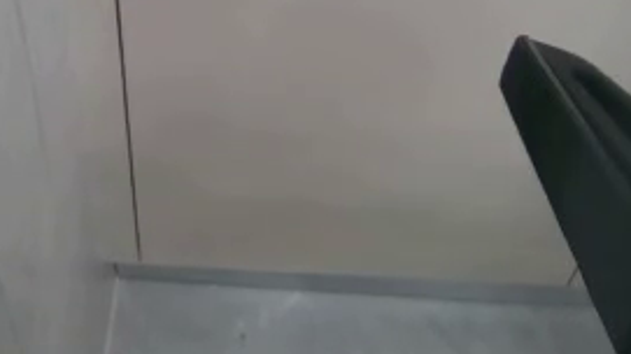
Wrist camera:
camera to the point at (19, 136) distance pls
(in mm) A rough figure will do. Number only.
Answer: 373
How far does the camera sit from the point at (64, 26) (mm)? A rough figure will do. Number only.
Answer: 453
How far is the point at (19, 136) to the point at (164, 271) (mm)? A rough figure will do. Number only.
Answer: 449
Please estimate how far the point at (343, 264) lies from the point at (348, 66). (in mm) A rough figure will do. Number only.
Answer: 255
